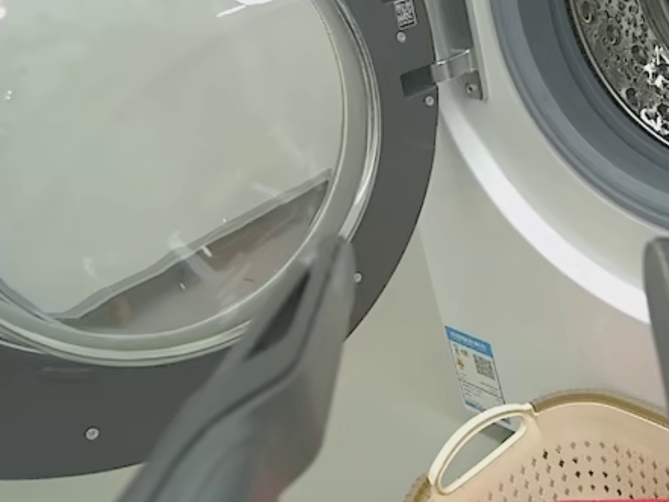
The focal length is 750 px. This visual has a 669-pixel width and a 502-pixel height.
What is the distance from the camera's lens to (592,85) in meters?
0.558

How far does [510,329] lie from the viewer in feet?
2.289

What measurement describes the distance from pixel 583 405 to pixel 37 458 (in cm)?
41.8

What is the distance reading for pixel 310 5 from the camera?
0.500 meters

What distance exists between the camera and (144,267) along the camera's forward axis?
19.09 inches

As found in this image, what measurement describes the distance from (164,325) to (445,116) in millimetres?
291

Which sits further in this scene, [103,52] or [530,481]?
[530,481]

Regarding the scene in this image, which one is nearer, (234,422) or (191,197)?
(234,422)

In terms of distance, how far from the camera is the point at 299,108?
20.34 inches

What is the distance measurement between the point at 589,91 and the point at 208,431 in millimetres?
542

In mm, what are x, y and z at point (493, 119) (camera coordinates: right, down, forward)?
(128, -112, 615)

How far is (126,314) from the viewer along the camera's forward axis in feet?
1.579

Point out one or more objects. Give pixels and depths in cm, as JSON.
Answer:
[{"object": "cream basket", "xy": [471, 498], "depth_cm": 60.8}]

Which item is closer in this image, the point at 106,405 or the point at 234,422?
the point at 234,422

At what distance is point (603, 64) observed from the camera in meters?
0.548

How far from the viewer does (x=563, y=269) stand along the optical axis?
1.989 ft

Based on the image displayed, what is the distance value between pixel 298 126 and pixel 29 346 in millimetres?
211

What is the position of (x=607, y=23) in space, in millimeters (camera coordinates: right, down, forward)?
(200, -172, 537)
